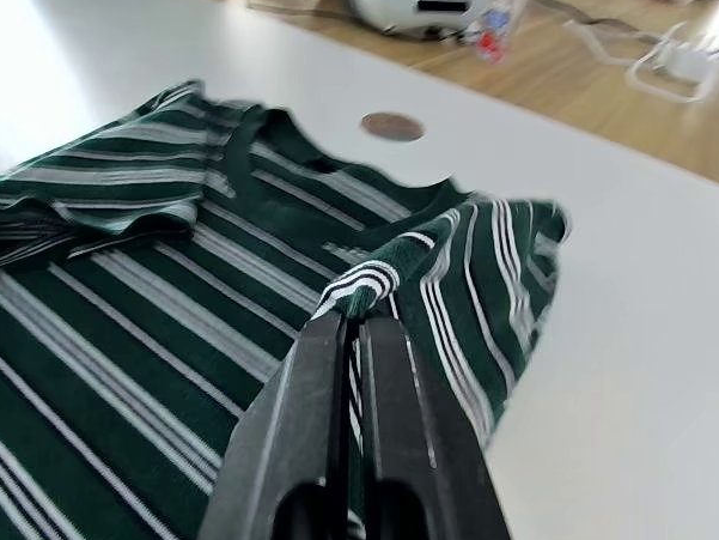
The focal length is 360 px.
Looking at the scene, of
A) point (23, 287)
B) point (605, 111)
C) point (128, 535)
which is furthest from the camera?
point (605, 111)

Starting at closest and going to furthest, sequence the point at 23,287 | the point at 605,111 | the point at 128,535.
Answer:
the point at 128,535 → the point at 23,287 → the point at 605,111

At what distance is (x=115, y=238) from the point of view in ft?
0.61

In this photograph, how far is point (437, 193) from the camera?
23.6 cm

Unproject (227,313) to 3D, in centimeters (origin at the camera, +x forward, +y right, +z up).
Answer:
(16.3, -6.0, -2.0)

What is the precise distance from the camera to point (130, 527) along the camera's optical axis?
0.348ft

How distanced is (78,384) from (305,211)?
13.5cm

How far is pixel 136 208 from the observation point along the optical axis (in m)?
0.20

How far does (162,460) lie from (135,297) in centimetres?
7.7

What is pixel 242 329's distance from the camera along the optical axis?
0.519 ft

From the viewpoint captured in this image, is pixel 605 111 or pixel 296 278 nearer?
pixel 296 278

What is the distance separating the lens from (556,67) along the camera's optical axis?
0.46 metres

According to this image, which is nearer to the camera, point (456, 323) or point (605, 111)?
point (456, 323)

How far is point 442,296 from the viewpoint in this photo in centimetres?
13.2

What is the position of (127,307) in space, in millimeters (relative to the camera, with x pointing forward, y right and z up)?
(159, -102, -16)

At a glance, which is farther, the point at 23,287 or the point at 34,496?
the point at 23,287

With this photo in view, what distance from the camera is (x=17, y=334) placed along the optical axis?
14.4 centimetres

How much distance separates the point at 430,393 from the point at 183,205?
189 millimetres

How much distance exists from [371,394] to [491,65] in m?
0.48

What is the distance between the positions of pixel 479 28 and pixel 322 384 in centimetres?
55.1

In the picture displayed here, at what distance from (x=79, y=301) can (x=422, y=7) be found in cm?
47.2

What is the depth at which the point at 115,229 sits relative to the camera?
185 mm

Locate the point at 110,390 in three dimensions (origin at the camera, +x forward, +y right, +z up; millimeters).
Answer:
(131, -91, -44)
